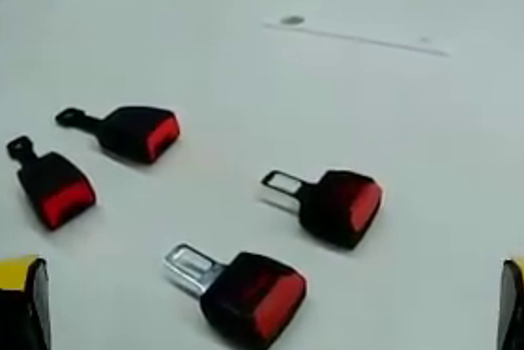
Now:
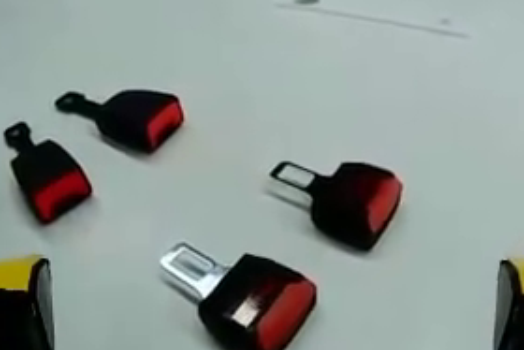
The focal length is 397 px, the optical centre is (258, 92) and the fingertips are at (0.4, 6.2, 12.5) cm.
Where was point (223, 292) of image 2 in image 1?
[221, 287]
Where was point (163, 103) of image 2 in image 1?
[161, 118]
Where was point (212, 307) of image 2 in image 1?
[211, 300]
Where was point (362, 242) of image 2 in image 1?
[346, 241]
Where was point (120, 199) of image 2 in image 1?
[122, 207]
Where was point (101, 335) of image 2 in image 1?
[108, 329]
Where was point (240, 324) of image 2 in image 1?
[238, 314]
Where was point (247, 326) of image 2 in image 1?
[245, 315]
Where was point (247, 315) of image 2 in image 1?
[244, 306]
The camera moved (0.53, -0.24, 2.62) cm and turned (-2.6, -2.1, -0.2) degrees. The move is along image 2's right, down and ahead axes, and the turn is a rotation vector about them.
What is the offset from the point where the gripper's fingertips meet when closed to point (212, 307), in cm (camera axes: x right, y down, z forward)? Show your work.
In image 1: (211, 300)
Lens distortion: significant, but it mostly cancels in the depth
Without the rotation = (211, 300) rotated by (2.6, 2.1, 0.2) degrees = (226, 277)
Parallax in y = 277 - 307 = -30 px
Pixels from centre = 277 - 92 = 185 px
Depth = (focal length * move down - pixels from centre * move ahead) / parallax = (397 * (-0.24) - 185 * 2.62) / (-30) = (-95.28 - 484.7) / (-30) = -579.98 / (-30) = 19.3 cm
Right of the camera ≈ -2.6 cm
Down from the camera ≈ 11.8 cm
Offset = (right, down, depth) - fingertips = (-2.6, 11.8, 19.3) - (0.4, 6.2, 12.5) = (-3.0, 5.6, 6.8) cm
Between the fingers? no
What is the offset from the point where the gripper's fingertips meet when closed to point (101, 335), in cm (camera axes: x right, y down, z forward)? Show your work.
In image 1: (108, 329)
Lens distortion: too large to triangulate
Depth ≈ 18.6 cm
Right of the camera ≈ -9.2 cm
Down from the camera ≈ 14.3 cm
Offset = (right, down, depth) - fingertips = (-9.2, 14.3, 18.6) - (0.4, 6.2, 12.5) = (-9.6, 8.1, 6.1) cm
Between the fingers? no
